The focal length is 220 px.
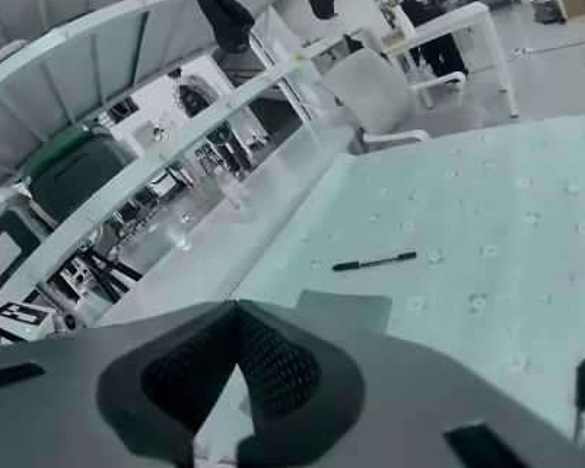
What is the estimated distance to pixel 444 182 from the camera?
397 millimetres

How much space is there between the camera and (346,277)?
0.39 m

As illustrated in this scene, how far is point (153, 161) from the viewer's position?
423 mm

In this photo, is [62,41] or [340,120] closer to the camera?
[62,41]

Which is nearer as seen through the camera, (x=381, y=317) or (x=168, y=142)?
(x=381, y=317)

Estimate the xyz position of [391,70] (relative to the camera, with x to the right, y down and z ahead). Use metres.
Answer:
(0.568, -0.823, 0.958)

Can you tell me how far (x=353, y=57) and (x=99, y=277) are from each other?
2.26 m

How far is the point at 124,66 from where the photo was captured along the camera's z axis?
1.857 feet

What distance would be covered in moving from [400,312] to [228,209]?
34.03 inches

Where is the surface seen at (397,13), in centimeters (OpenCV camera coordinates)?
(83.0, -144.6, 104.8)

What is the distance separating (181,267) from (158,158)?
0.48 meters

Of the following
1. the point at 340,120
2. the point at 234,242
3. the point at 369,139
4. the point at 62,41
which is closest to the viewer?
the point at 62,41

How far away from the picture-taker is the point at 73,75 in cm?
37.3

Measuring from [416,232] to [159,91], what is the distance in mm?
5030

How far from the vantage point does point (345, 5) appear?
280.6cm

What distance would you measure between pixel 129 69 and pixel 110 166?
584 millimetres

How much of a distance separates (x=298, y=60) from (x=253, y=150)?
3025mm

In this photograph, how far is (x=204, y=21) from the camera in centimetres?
68.0

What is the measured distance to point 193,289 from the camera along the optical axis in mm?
624

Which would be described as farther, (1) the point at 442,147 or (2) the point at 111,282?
(2) the point at 111,282

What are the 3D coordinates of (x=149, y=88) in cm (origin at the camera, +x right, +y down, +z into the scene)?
(-283.7, -295.1, 323.8)

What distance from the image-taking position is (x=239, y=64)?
12.090ft

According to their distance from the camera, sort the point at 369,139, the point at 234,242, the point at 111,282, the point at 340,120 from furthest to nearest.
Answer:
the point at 111,282 → the point at 340,120 → the point at 369,139 → the point at 234,242
